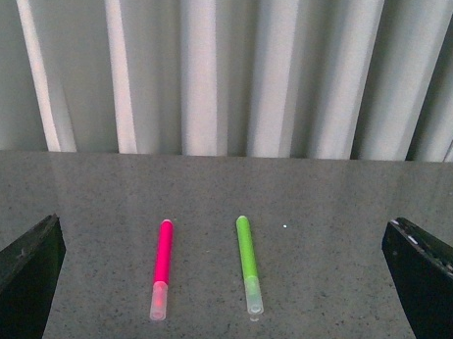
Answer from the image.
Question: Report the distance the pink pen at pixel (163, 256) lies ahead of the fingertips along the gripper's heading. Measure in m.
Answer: 0.241 m

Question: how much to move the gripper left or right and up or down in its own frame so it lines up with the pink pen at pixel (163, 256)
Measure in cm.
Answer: Left: 3.3 cm, down: 26.4 cm

